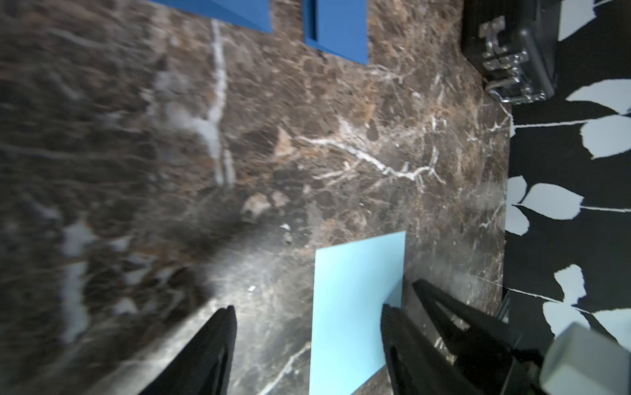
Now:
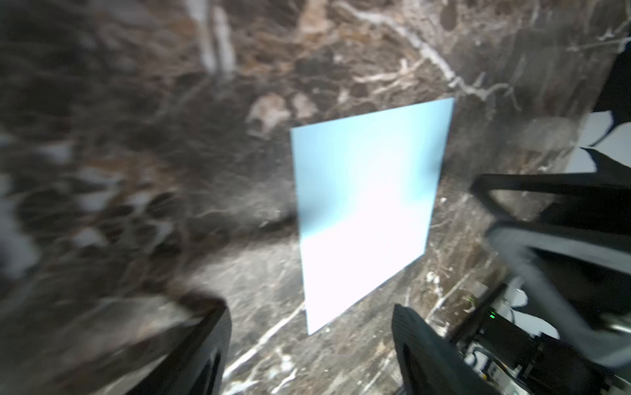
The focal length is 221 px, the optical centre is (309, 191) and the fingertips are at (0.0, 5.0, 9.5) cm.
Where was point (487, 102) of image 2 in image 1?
[416, 180]
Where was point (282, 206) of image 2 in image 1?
[266, 272]
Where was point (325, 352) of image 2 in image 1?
out of view
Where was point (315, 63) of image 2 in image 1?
[286, 172]
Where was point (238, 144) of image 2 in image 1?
[235, 228]
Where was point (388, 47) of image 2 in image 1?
[334, 156]
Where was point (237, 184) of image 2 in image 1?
[233, 257]
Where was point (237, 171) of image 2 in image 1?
[233, 247]
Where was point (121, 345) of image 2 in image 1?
out of view
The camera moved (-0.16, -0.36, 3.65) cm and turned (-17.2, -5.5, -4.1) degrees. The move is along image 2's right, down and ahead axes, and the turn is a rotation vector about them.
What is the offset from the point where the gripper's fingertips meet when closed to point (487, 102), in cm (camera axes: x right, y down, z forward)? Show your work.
Same point in image 1: (416, 180)
Lens distortion: small
With the camera's turn undone = (416, 180) rotated by (17.2, 5.5, 4.1) degrees = (454, 117)
Parallax in x = 454 - 487 = -33 px
Pixels from centre = 454 - 309 = 145 px
Depth = (focal length × move right - pixels from centre × move ahead) / parallax = (221 × (-0.16) - 145 × 3.65) / (-33) = (-35.36 - 529.25) / (-33) = -564.61 / (-33) = 17.1 cm
Right of the camera ≈ 13.8 cm
Down from the camera ≈ -6.5 cm
From the fingertips = (right, down, depth) - fingertips = (13.8, -6.5, 17.1) - (0.0, 5.0, 9.5) = (13.8, -11.5, 7.6) cm
Would the fingertips close on that exact spot? no
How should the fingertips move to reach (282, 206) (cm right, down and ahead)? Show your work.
Same point in image 1: (266, 272)
Lens distortion: small
With the camera's turn undone = (266, 272) rotated by (17.2, 5.5, 4.1) degrees = (287, 199)
Parallax in y = 199 - 206 = -7 px, too small to triangulate
Estimated depth ≈ 9.4 cm
Right of the camera = (x - centre x) × depth / focal length = (282 - 309) × 9.4 / 221 = -1.1 cm
Down from the camera = (y - centre y) × depth / focal length = (206 - 191) × 9.4 / 221 = 0.6 cm
From the fingertips = (right, down, depth) - fingertips = (-1.1, 0.6, 9.4) - (0.0, 5.0, 9.5) = (-1.1, -4.4, -0.1) cm
Would the fingertips close on that exact spot? no
